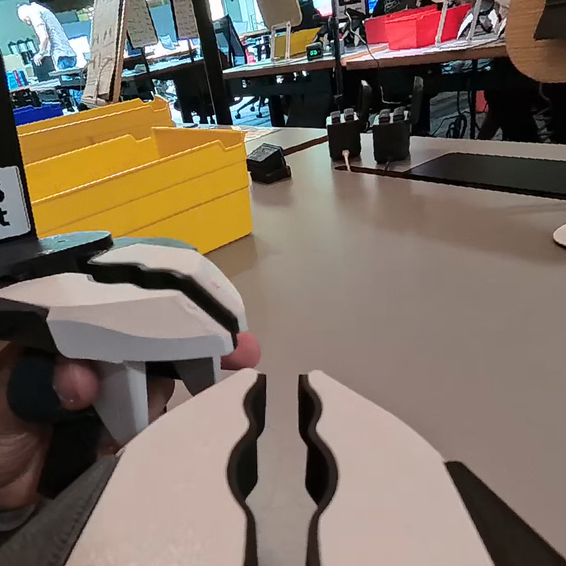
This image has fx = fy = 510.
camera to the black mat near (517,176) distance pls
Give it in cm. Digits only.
61.4

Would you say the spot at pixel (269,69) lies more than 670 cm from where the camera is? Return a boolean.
False

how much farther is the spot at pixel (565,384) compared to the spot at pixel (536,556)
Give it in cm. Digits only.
20.7

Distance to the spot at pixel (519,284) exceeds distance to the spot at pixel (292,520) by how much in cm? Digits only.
17.1

